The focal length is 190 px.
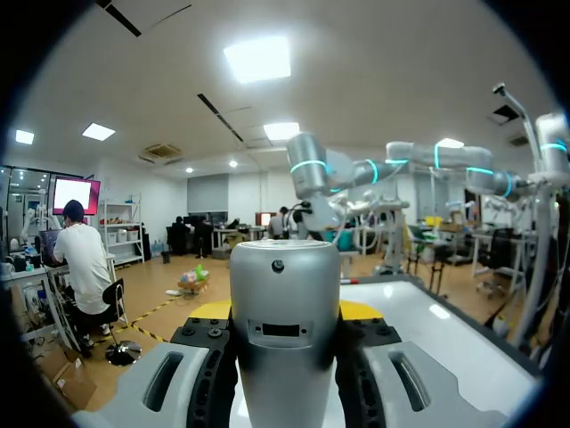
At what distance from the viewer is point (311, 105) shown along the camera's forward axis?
7.683 feet

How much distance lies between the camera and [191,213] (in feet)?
17.614

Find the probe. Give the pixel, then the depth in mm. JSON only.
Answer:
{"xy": [285, 366], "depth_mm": 65}

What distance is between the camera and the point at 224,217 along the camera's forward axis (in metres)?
5.240

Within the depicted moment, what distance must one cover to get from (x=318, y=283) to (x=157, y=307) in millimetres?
2532

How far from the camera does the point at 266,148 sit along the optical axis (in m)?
3.920

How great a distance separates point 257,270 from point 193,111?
2.959m

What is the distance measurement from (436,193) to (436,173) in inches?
21.00

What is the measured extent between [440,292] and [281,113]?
11.414ft

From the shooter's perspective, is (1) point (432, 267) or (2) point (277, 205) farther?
(2) point (277, 205)

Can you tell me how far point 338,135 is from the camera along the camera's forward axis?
329.0cm

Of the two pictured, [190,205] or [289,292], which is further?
[190,205]

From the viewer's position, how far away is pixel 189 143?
10.443 ft

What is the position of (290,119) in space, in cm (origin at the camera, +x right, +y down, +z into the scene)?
(1.8, -164.1, 276.4)

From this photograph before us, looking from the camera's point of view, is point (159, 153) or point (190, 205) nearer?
point (159, 153)

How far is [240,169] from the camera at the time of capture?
16.751ft

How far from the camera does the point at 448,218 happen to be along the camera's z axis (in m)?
3.440

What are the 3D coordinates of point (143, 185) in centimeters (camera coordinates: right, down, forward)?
(-389.0, -95.5, 387.0)
